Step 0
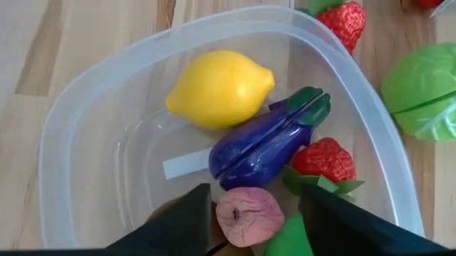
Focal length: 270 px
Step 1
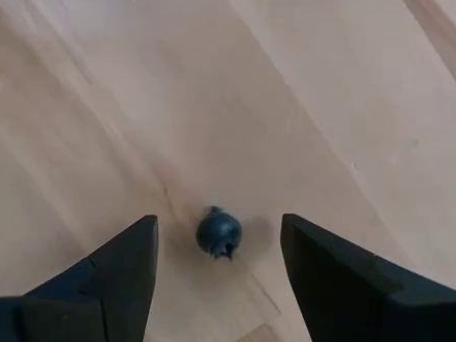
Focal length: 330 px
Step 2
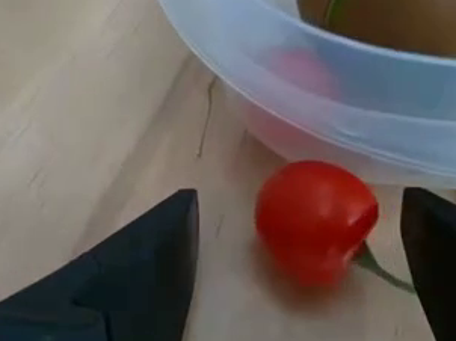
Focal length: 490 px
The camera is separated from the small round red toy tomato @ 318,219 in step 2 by 0.10 meters.
